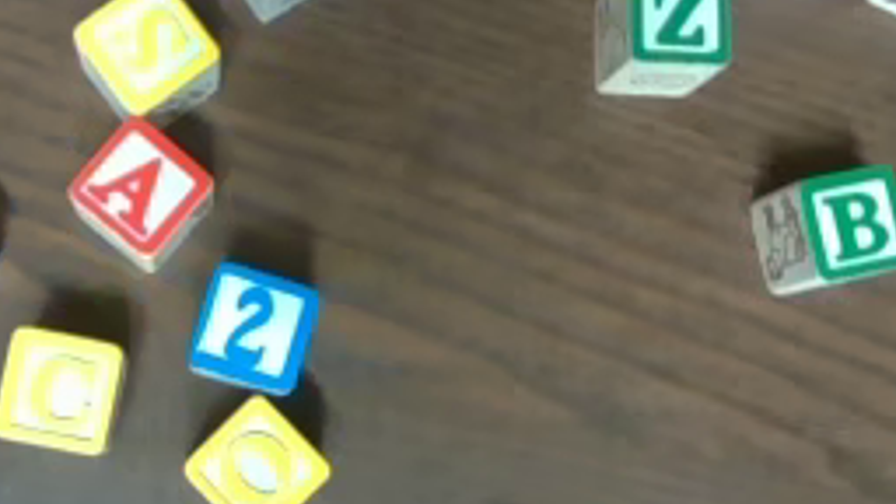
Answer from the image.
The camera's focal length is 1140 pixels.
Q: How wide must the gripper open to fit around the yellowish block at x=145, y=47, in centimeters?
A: 3.4 cm.
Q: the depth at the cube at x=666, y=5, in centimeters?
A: 32.4 cm.
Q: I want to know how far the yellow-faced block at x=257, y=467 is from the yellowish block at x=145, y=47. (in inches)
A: 4.7 in.
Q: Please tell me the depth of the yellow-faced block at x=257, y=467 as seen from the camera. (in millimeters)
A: 307 mm.
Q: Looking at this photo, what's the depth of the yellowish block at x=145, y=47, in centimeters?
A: 31.0 cm.
